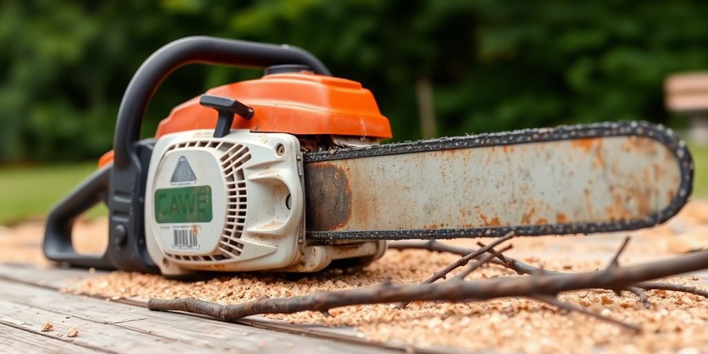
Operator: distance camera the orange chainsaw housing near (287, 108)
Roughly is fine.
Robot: approx. 111 cm
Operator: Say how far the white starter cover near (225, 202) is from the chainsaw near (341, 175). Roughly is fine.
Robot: approx. 13 cm
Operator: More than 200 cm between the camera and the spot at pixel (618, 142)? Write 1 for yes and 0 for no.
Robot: 0
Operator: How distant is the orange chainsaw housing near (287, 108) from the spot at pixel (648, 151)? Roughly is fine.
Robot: approx. 39 cm
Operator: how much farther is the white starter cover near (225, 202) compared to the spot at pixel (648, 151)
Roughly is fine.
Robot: approx. 22 cm
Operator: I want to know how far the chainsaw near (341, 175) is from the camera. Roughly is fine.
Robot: approx. 108 cm
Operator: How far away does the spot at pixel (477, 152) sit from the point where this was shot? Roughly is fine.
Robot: approx. 97 cm
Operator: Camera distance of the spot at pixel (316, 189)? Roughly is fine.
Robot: approx. 110 cm
